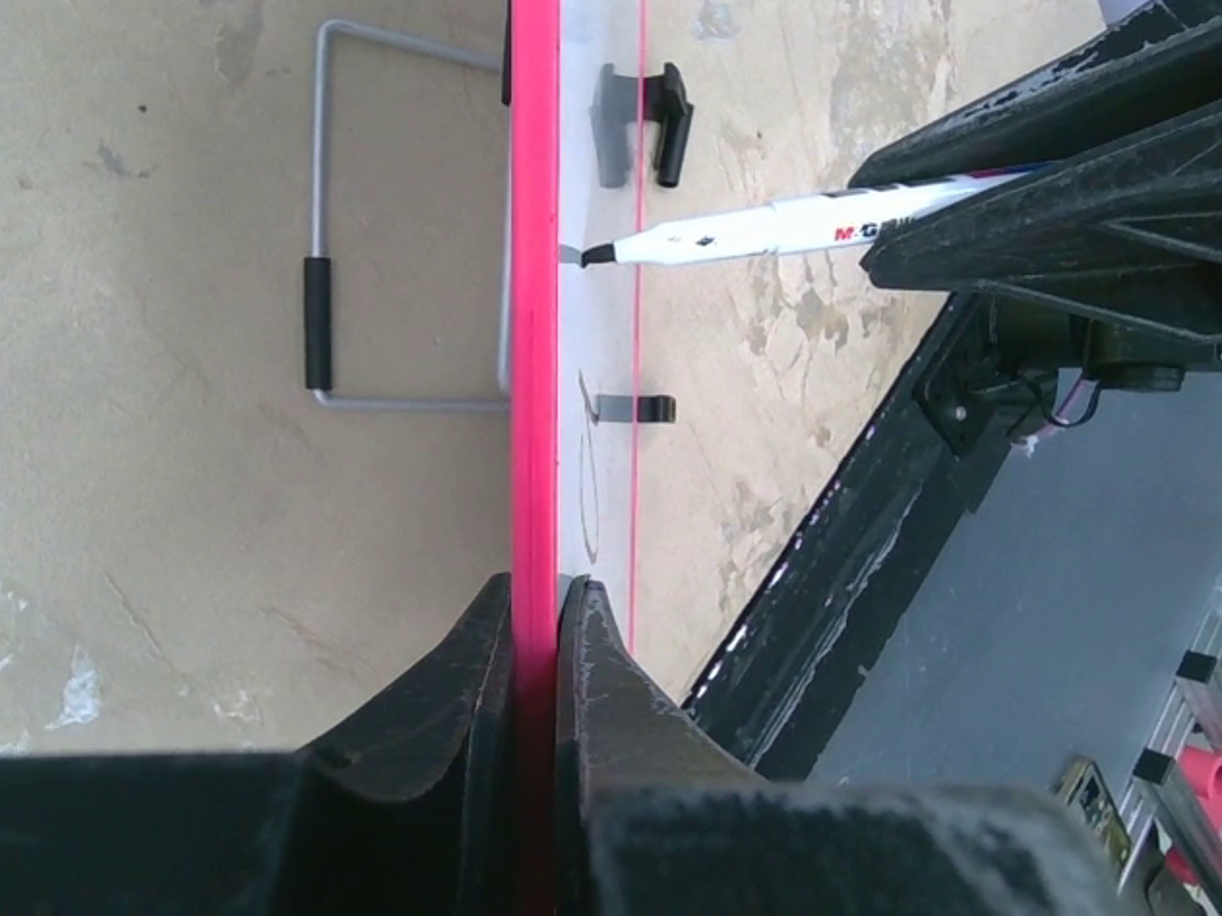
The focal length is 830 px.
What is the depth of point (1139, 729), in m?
0.784
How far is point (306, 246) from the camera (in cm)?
33.1
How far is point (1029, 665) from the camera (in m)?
0.662
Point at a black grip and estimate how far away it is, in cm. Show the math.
Pixel: (318, 266)
Endpoints: (318, 258), (318, 388)
Size in the image = 388 - 258 = 130 px
Real size: about 5.2 cm
Distance = focal length * real size / size in the image = 830 * 5.2 / 130 = 33.2 cm
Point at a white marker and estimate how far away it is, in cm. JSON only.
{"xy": [831, 219], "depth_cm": 14.5}
